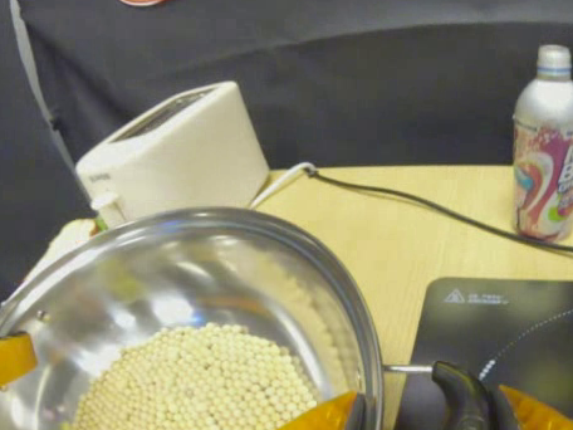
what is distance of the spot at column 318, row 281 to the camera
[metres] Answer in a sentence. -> The estimated depth of the spot at column 318, row 281 from the camera is 0.195 m.
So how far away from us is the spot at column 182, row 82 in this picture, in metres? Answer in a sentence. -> The depth of the spot at column 182, row 82 is 0.635 m.
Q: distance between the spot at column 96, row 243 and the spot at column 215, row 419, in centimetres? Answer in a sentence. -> In the real scene, the spot at column 96, row 243 and the spot at column 215, row 419 are separated by 16.1 cm, point to point.
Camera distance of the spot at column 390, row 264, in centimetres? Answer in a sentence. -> From the viewpoint of this photo, the spot at column 390, row 264 is 36.4 cm away.
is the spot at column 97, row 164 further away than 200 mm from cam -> yes
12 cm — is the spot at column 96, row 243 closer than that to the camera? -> no
